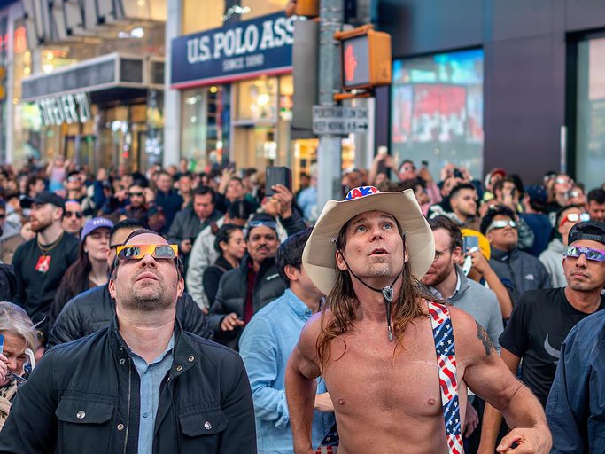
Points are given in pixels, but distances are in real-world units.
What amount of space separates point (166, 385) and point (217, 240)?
230 inches

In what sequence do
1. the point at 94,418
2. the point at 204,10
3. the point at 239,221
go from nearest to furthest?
the point at 94,418 → the point at 239,221 → the point at 204,10

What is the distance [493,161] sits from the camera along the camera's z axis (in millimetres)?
17336

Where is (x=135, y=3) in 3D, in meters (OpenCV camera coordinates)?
(-4.85, -6.48, 29.43)

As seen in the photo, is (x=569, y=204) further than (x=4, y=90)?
No

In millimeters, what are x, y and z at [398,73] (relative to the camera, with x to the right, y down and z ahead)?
(1871, -3005, 19894)

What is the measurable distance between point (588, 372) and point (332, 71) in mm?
6409

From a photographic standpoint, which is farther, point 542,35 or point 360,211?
point 542,35

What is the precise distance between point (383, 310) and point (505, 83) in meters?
13.5

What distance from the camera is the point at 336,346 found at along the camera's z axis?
14.0ft

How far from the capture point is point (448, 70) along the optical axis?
18767 millimetres

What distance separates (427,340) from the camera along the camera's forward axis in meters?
4.13

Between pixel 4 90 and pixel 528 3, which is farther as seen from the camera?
pixel 4 90

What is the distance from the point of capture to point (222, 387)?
12.0 ft

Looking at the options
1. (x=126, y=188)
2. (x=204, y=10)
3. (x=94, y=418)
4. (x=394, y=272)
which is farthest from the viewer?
(x=204, y=10)

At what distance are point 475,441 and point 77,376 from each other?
13.4ft

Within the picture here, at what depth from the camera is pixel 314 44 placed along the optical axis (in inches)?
398

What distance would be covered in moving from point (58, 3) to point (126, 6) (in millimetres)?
5327

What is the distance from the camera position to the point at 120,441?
11.5 feet

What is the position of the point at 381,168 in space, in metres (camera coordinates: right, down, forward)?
(1.20, -0.89, 15.37)

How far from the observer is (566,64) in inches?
638

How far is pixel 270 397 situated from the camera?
16.5 ft

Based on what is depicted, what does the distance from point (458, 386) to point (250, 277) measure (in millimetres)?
4053
